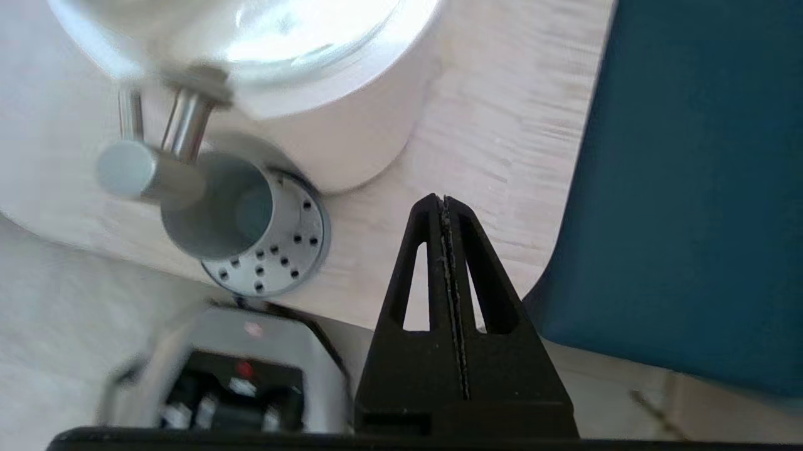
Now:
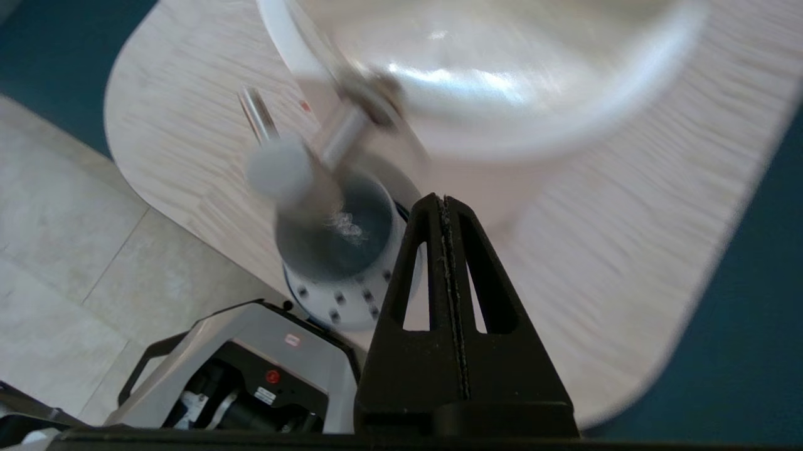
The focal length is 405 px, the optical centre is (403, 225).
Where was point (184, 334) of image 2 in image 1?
[148, 358]
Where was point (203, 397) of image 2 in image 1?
[180, 407]
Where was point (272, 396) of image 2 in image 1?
[253, 388]
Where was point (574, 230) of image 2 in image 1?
[458, 154]
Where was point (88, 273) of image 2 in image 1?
[21, 331]
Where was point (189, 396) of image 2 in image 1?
[169, 411]
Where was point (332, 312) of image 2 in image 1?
[257, 284]
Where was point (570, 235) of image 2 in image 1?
[456, 159]
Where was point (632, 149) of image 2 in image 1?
[492, 68]
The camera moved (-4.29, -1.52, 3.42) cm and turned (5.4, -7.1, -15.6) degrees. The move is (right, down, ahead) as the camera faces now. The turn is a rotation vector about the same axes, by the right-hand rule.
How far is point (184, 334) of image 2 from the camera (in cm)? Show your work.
Match in image 1: (148, 358)
Lens distortion: small
With the camera's turn undone = (148, 358) rotated by (-5.4, 7.1, 15.6) degrees = (178, 325)
Disparity in y = 325 - 334 = -9 px, too small to triangulate
Estimated depth ≈ 91.8 cm
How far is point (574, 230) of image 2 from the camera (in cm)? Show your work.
Match in image 1: (458, 154)
Lens distortion: small
With the camera's turn undone = (458, 154) rotated by (-5.4, 7.1, 15.6) degrees = (521, 215)
Disparity in x = 521 - 574 = -53 px
Pixels from centre = 521 - 403 = 118 px
Depth = (focal length × move right - pixels from centre × move ahead) / disparity = (405 × (-4.29) - 118 × 3.42) / (-53) = (-1737.45 - 403.56) / (-53) = -2141.01 / (-53) = 40.4 cm
